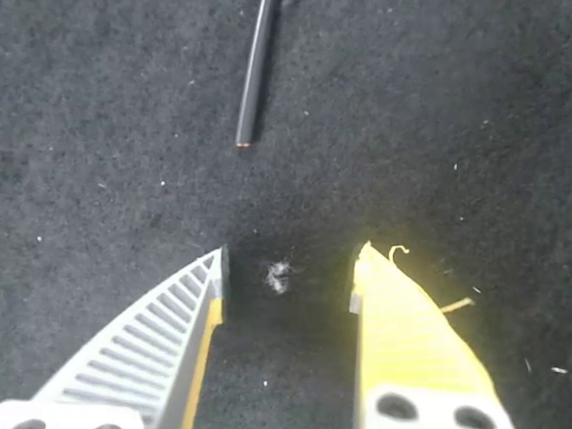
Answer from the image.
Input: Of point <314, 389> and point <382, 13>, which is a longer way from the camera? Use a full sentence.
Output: Looking at point <314, 389> and point <382, 13>, the one further back is point <314, 389>.
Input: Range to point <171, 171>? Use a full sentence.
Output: The distance from the camera to point <171, 171> comes out to 12.3cm.
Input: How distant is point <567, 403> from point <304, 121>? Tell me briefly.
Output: The straight-line distance between point <304, 121> and point <567, 403> is 11.6cm.
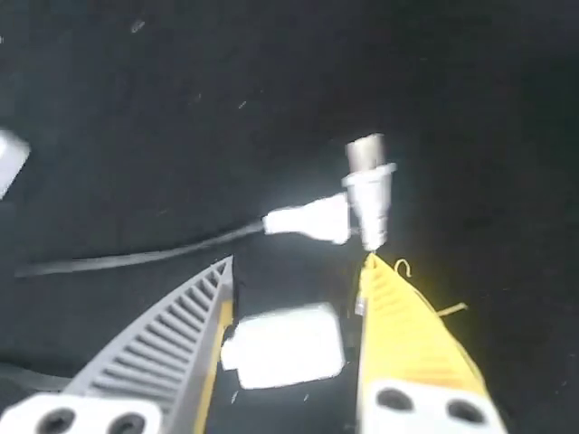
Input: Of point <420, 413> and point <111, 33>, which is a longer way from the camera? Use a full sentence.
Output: Looking at point <420, 413> and point <111, 33>, the one further back is point <111, 33>.
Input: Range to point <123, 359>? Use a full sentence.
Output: The distance from the camera to point <123, 359> comes out to 8.6cm.
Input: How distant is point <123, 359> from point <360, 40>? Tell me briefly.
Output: The straight-line distance between point <360, 40> and point <123, 359> is 18.9cm.
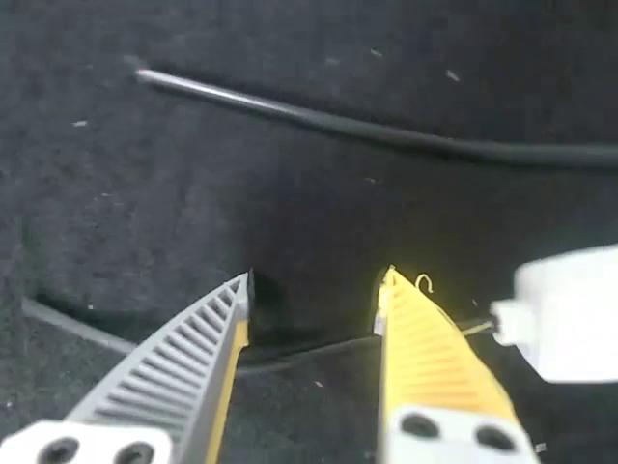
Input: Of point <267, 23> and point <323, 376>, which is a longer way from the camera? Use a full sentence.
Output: Looking at point <267, 23> and point <323, 376>, the one further back is point <323, 376>.
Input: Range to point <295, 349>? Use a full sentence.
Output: The distance from the camera to point <295, 349> comes out to 14.5cm.
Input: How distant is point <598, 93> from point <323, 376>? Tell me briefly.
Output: The straight-line distance between point <323, 376> and point <598, 93> is 11.9cm.
